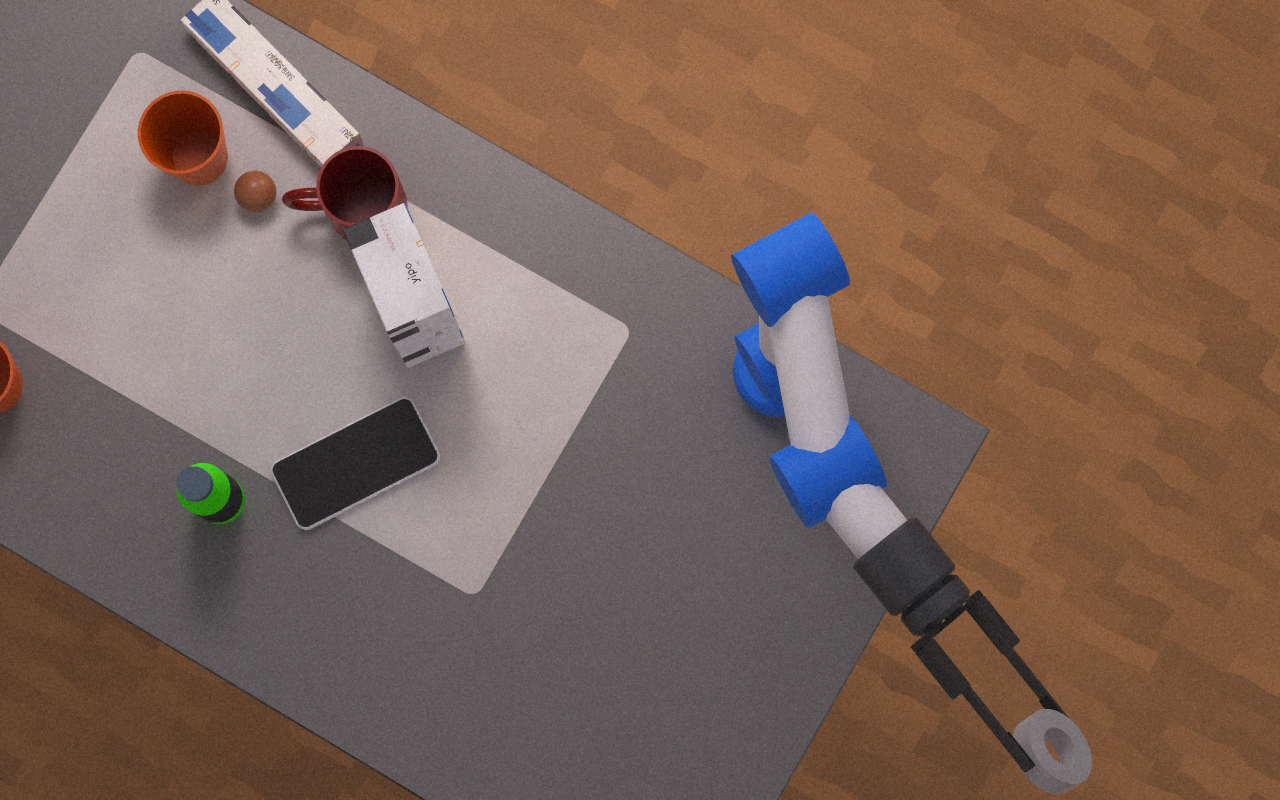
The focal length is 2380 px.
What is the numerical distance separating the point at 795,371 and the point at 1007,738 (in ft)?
1.076

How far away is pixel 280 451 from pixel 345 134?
304 millimetres

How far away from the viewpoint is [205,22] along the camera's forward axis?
2.250 meters

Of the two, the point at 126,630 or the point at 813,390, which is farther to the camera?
the point at 126,630

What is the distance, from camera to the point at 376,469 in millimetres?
2217

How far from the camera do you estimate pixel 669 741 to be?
2.188 metres

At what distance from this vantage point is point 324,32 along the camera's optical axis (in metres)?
2.950

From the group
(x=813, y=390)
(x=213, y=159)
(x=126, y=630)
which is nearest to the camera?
(x=813, y=390)

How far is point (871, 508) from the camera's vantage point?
186.8cm

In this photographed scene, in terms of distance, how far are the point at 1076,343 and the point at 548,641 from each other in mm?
969

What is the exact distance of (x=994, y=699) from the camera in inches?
111.28

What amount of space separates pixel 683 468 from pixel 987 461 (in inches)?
29.40

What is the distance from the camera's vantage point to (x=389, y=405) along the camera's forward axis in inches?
87.62

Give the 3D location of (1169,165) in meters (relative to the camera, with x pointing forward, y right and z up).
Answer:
(2.924, 0.651, 0.288)

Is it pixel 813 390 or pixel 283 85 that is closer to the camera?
pixel 813 390

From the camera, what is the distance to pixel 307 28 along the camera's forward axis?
9.680 ft

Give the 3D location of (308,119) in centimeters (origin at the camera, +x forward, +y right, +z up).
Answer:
(223.6, -31.2, 26.4)
